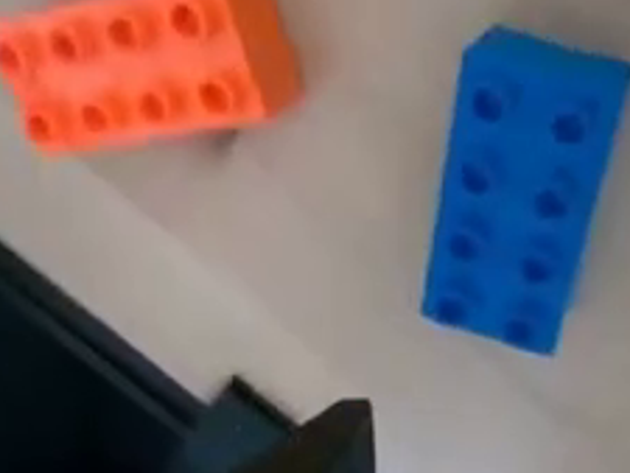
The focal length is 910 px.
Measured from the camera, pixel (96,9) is 21 cm away.
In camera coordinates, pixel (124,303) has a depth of 28 cm.
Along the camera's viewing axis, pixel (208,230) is 25 cm out.
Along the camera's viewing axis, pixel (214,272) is 26 cm out.
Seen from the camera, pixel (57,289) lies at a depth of 30 cm.
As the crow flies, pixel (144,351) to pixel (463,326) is 12 cm.
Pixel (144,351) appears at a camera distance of 29 cm.
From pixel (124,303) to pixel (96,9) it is 10 cm.
